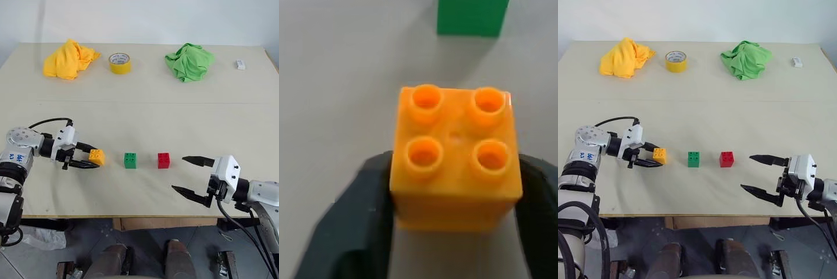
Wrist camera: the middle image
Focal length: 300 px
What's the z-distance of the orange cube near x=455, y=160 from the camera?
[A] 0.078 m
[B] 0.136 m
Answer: A
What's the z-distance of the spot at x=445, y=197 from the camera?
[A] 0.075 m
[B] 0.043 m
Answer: A
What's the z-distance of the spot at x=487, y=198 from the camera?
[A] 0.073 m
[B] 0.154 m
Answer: A
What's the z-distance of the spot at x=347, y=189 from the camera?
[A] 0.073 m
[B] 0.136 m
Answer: A
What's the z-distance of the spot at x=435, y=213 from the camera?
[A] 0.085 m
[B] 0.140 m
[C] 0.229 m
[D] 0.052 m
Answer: A
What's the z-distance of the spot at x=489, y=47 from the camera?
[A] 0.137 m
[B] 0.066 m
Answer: A
